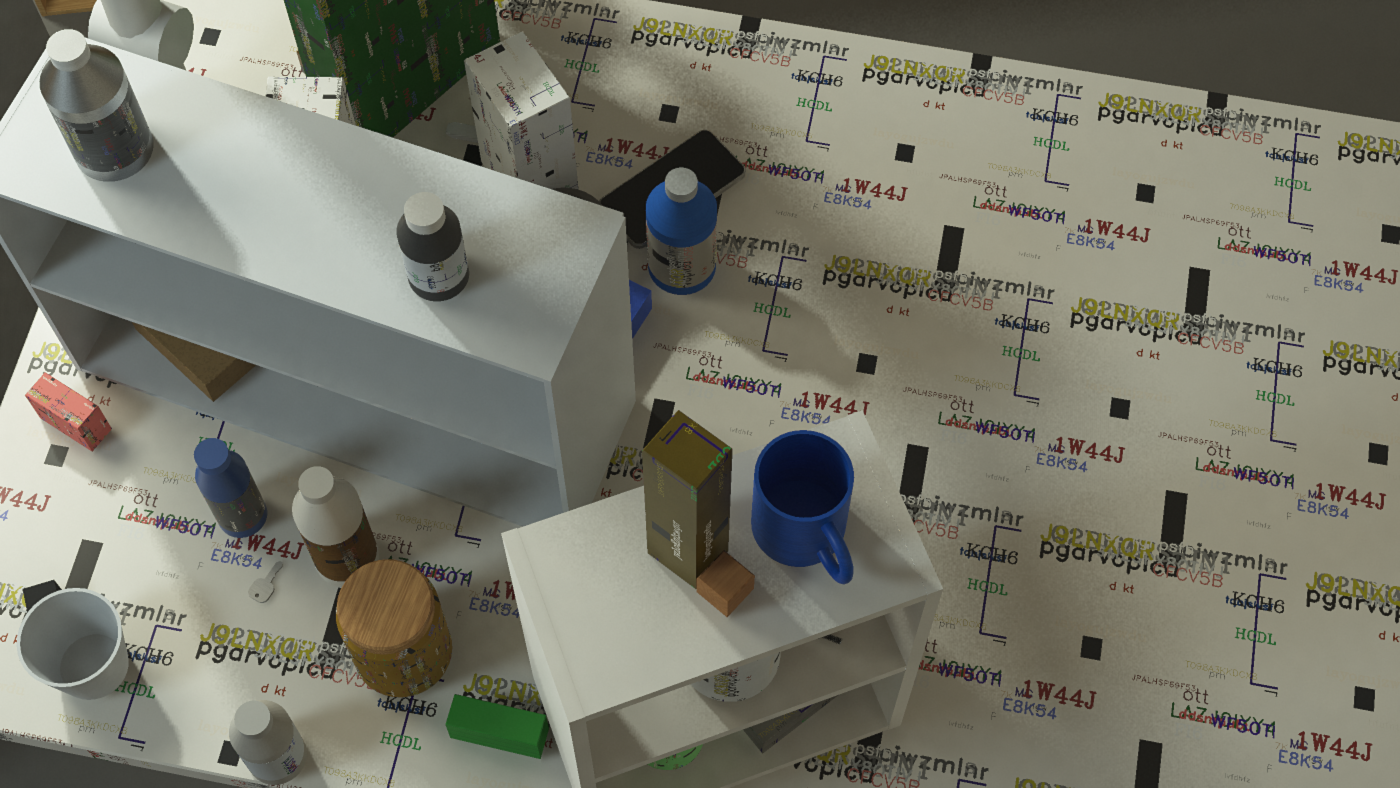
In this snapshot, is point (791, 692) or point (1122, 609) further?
point (1122, 609)

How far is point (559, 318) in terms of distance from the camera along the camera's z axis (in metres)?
1.622

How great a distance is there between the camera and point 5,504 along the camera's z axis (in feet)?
6.306

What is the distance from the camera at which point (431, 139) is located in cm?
210.1

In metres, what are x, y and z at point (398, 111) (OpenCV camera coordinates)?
(-0.306, -0.286, 2.076)

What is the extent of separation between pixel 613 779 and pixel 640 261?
529 millimetres

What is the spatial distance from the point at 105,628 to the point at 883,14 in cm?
152.6

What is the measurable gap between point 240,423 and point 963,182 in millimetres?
758

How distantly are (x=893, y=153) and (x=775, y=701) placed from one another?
2.220 feet

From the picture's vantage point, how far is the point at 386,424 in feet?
6.406

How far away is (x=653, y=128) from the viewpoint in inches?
82.98

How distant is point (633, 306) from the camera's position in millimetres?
1975

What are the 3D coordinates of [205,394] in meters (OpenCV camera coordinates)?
(-0.474, 0.000, 1.964)

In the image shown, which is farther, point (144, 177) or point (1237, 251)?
point (1237, 251)

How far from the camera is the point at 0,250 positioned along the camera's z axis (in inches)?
97.25

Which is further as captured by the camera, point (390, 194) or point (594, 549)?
point (390, 194)

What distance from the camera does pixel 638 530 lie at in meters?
1.540
